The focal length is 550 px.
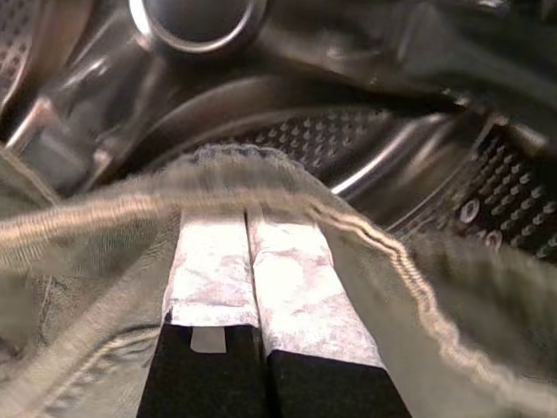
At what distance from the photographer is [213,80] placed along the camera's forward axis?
0.540 metres

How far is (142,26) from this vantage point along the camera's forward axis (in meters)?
0.508

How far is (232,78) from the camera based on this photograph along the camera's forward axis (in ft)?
1.755

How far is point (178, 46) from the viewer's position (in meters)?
0.516

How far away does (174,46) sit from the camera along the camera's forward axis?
515 millimetres

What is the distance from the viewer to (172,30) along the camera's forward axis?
20.11 inches
